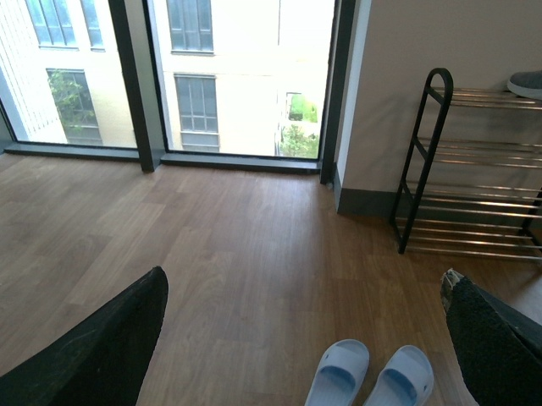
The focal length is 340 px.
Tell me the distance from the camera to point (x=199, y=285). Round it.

The camera's distance to point (x=199, y=285) comes out to 86 cm.

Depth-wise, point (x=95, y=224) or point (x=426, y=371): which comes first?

In the depth comparison of point (x=95, y=224) and point (x=426, y=371), the closer one is point (x=426, y=371).

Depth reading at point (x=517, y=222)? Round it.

From the viewpoint of this photo, point (x=517, y=222) is 104 cm away.

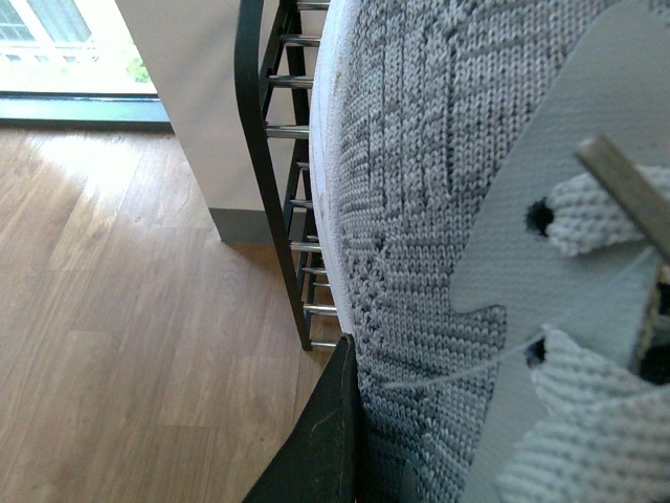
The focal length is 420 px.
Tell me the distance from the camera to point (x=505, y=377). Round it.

The camera's distance to point (x=505, y=377) comes out to 6 cm.

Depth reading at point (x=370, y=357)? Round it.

From the viewpoint of this photo, point (x=370, y=357) is 8 cm away.

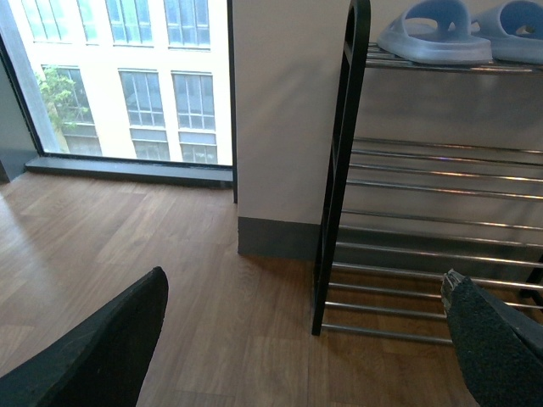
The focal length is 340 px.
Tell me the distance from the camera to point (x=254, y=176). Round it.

The camera's distance to point (x=254, y=176) comes out to 77 cm.

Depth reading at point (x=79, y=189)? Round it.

From the viewpoint of this photo, point (x=79, y=189) is 123 cm away.

